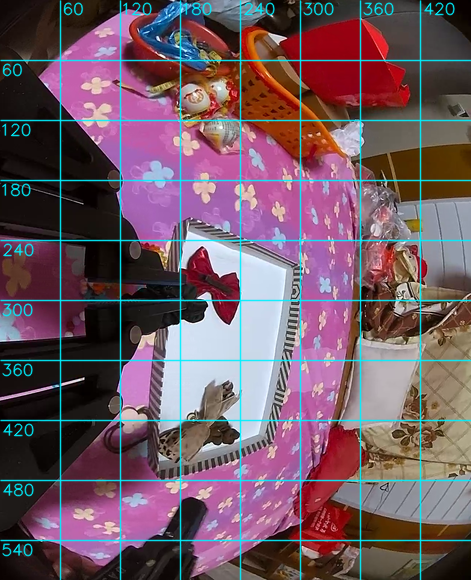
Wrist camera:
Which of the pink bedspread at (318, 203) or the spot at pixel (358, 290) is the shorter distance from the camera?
The pink bedspread at (318, 203)
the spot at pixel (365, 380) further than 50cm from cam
Yes
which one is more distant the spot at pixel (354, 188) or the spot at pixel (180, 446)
The spot at pixel (354, 188)
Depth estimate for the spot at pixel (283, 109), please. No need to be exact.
29cm
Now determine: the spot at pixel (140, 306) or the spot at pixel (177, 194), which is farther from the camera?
The spot at pixel (177, 194)
